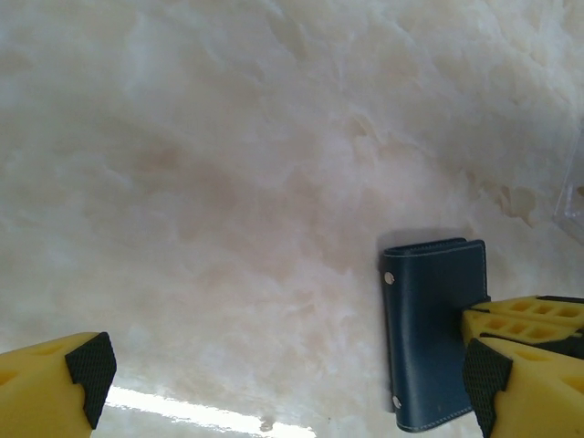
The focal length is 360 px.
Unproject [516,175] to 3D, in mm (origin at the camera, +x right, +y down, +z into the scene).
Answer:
(173, -35, 267)

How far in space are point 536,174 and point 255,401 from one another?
26.3cm

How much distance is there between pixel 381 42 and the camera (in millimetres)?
221

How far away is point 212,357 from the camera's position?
176mm

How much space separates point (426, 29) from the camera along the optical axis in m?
0.236

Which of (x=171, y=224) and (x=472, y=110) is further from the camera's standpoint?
(x=472, y=110)

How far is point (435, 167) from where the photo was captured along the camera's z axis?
23.6cm

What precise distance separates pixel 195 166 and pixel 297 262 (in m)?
0.073

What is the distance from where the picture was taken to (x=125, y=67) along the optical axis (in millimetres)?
164

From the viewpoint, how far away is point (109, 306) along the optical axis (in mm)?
159

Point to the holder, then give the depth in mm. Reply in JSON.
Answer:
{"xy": [429, 333], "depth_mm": 206}

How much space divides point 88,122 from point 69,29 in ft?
0.135

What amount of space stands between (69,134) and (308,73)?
125 millimetres

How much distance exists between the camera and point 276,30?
19.4cm

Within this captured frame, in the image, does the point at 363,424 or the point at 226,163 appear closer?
the point at 226,163

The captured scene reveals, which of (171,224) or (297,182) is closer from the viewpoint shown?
(171,224)

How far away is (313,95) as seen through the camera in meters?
0.202

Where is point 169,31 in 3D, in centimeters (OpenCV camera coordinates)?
(-5.6, -9.2, 17.2)
